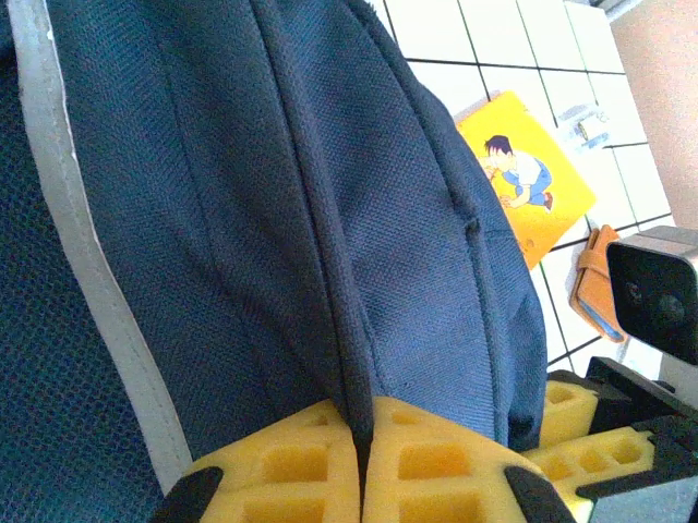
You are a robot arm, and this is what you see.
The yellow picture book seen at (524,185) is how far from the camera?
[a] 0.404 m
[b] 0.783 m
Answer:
[a] 0.404 m
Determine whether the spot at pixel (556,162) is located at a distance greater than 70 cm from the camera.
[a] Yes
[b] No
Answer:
[b] No
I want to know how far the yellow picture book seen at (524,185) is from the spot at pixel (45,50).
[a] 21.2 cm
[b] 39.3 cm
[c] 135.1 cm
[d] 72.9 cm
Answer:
[b] 39.3 cm
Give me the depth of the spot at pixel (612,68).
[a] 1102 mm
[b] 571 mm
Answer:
[b] 571 mm
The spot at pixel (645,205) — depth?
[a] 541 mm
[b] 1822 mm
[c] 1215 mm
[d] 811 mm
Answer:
[a] 541 mm
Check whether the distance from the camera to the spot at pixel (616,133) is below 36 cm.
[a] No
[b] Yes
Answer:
[a] No
